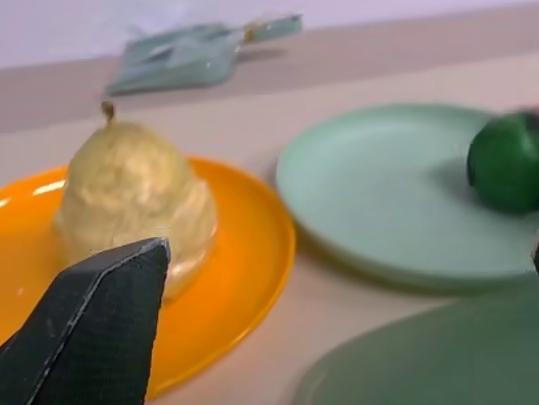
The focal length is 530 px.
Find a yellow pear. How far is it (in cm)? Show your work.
Pixel: (132, 188)
Edges: (68, 170), (209, 250)
Apparent size = √((209 − 68)² + (250 − 170)²) = 162 px
Real size ≈ 7.4 cm
Distance = focal length × real size / apparent size = 530 × 7.4 / 162 = 24.2 cm
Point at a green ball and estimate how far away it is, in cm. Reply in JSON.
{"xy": [519, 155], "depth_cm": 28.8}
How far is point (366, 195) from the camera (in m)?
0.33
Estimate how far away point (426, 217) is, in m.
0.31
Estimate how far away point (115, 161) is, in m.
0.23
